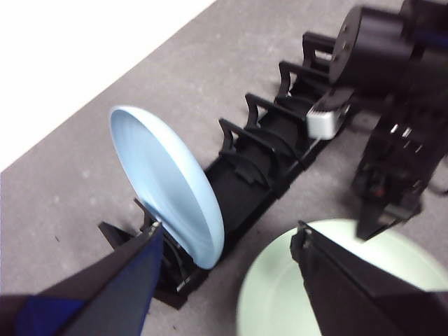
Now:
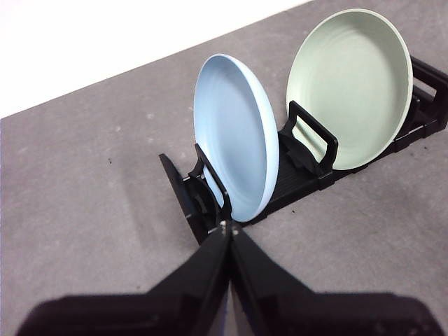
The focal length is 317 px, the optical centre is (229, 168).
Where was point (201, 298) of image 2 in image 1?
on the gripper
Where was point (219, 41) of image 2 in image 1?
[136, 70]
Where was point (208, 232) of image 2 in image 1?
[178, 288]
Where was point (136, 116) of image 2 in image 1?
[72, 179]
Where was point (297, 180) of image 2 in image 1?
[252, 197]
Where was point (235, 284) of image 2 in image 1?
on the gripper
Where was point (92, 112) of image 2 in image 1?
[26, 189]
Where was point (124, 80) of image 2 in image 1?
[51, 143]
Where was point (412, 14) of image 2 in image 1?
out of view
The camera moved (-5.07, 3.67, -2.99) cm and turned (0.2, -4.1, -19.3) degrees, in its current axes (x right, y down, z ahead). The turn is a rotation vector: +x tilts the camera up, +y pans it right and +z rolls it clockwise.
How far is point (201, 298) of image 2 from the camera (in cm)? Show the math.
Match in image 1: it moves with the camera, so can't triangulate
Estimated depth ≈ 7.5 cm
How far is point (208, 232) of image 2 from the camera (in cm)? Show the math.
Match in image 1: (178, 288)
Lens distortion: small
With the camera's turn undone = (178, 288) rotated by (-0.2, 4.1, 19.3) degrees = (164, 268)
Parallax in x = 164 - 208 = -44 px
Pixels from centre = 164 - 229 = -65 px
Depth = (focal length × move right - pixels from centre × move ahead) / parallax = (317 × (-5.07) - (-65) × (-2.99)) / (-44) = (-1607.19 - 194.35) / (-44) = -1801.54 / (-44) = 40.9 cm
